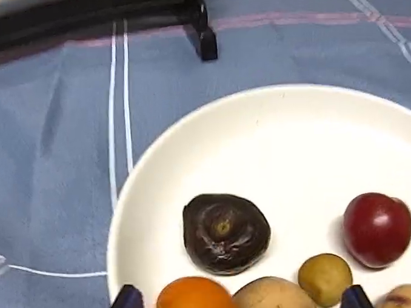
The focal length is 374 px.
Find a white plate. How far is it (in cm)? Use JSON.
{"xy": [300, 136], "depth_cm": 26.1}
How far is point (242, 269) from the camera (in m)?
0.194
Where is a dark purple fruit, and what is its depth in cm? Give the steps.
Pixel: (225, 234)
Edge pixels: (183, 234), (270, 234)
Span in pixels = 270 − 183 = 87 px
Real span ≈ 4.6 cm
Distance = focal length × real span / span in pixels = 374 × 4.6 / 87 = 19.8 cm
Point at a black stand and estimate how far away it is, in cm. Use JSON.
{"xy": [45, 3], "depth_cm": 31.0}
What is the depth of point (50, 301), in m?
0.180
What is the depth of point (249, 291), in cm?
16.6
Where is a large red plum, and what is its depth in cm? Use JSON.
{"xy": [378, 229], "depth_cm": 18.5}
